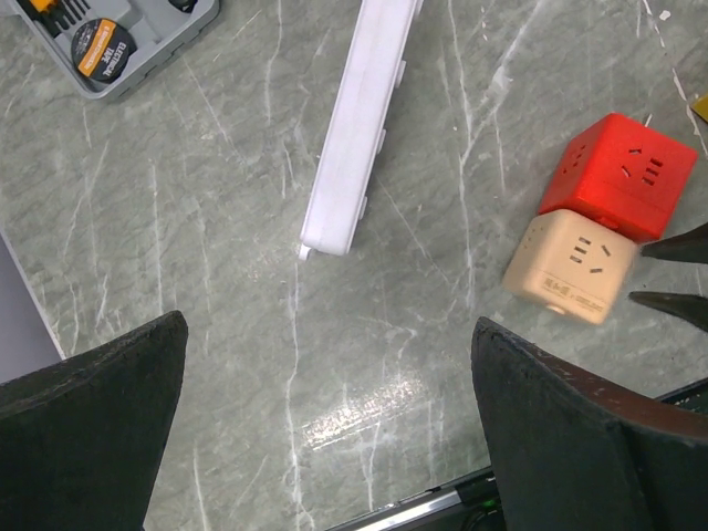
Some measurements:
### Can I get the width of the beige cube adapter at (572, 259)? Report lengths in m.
roughly 0.066 metres

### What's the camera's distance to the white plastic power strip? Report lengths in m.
The camera is 0.270 metres from the white plastic power strip.

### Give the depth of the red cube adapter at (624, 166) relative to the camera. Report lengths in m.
0.281 metres, roughly.

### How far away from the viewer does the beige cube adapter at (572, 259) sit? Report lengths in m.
Roughly 0.292 metres from the viewpoint.

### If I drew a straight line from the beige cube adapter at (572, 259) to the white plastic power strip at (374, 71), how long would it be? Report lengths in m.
They're about 0.164 metres apart.

